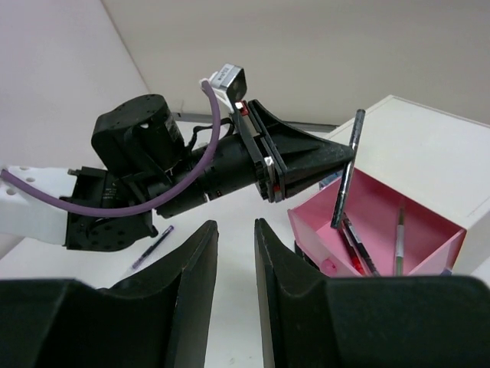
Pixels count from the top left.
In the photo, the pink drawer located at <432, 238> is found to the right of the gripper.
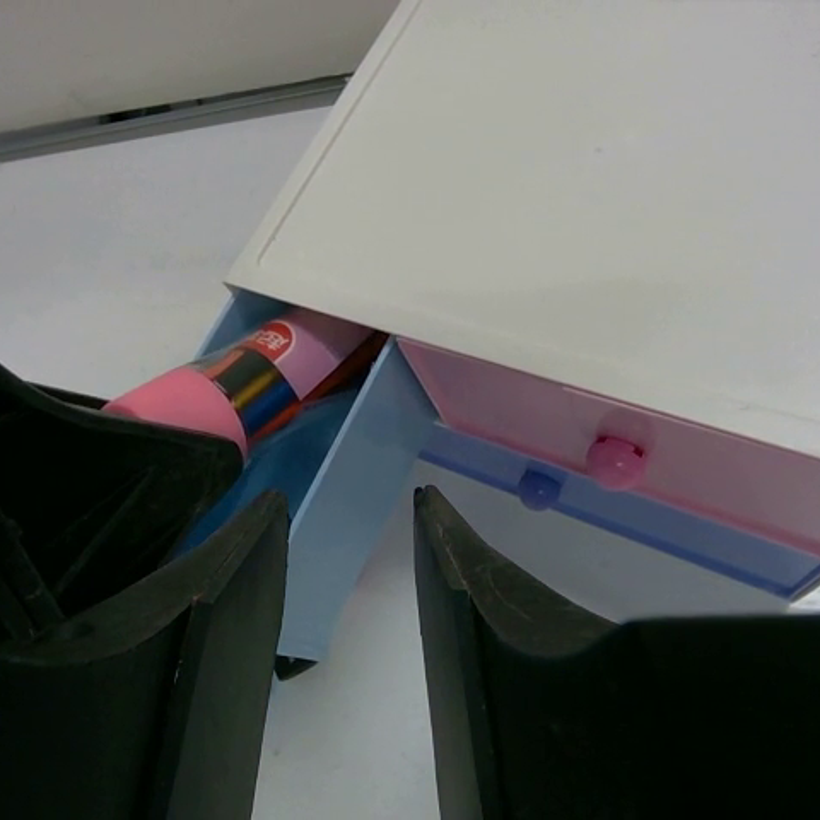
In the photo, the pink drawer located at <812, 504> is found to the right of the gripper.
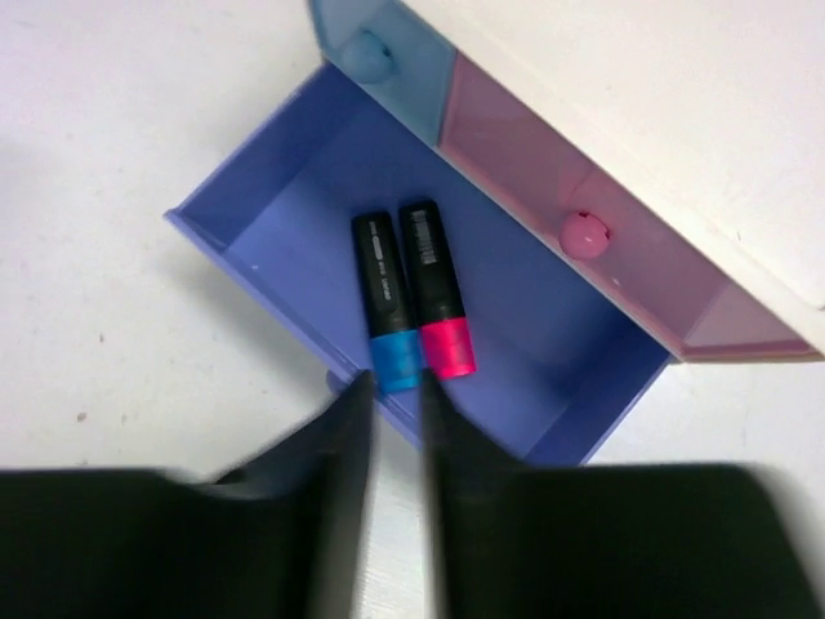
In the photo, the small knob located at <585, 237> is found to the right of the gripper.
